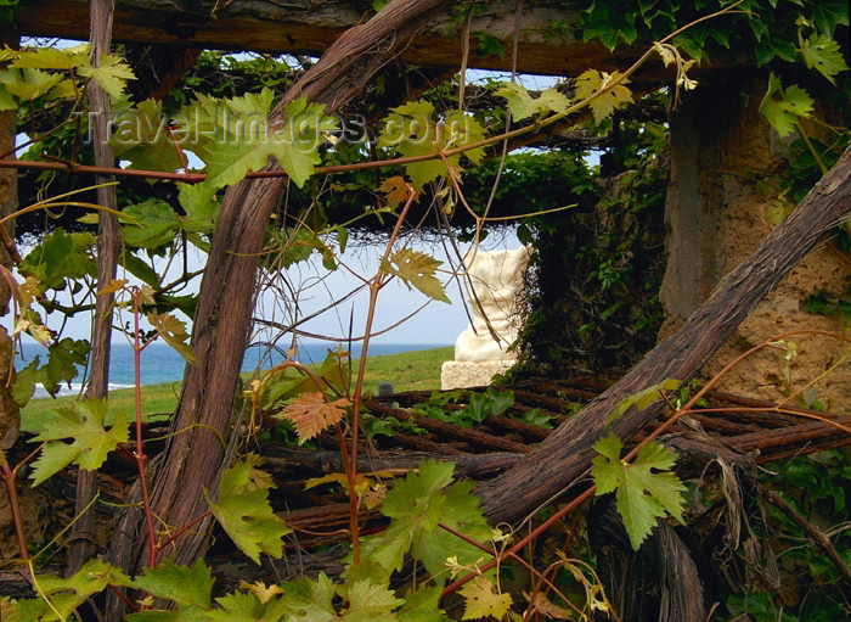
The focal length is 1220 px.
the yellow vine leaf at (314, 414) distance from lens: 1.41 metres
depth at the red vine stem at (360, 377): 1.45 metres
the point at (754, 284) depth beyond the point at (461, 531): 0.22 metres
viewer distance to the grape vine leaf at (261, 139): 1.41 metres
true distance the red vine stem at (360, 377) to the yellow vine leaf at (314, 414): 0.08 metres
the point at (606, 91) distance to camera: 1.57 metres
